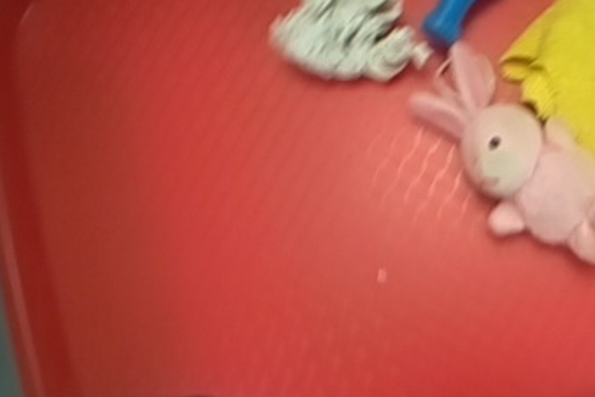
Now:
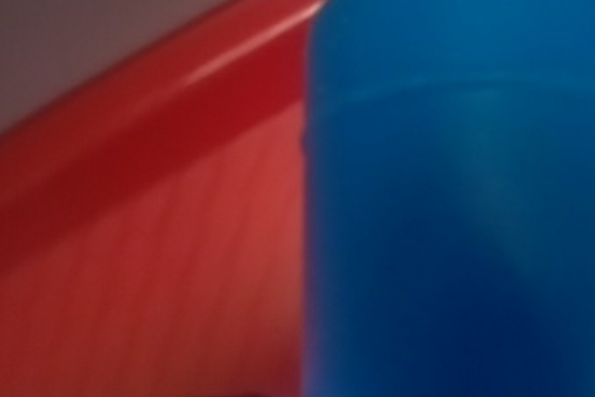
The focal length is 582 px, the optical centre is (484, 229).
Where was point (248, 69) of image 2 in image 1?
out of view
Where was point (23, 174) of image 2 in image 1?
out of view
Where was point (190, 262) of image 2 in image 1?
out of view
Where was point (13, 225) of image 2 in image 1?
out of view
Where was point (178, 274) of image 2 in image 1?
out of view
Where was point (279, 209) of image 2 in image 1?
out of view
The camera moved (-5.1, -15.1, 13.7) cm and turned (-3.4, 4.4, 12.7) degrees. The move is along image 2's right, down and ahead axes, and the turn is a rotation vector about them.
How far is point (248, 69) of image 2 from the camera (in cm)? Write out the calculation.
Same point in image 1: out of view, so can't triangulate
Estimated depth ≈ 10.4 cm
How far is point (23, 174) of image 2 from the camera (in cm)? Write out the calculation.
Same point in image 1: out of view, so can't triangulate
Estimated depth ≈ 9.9 cm
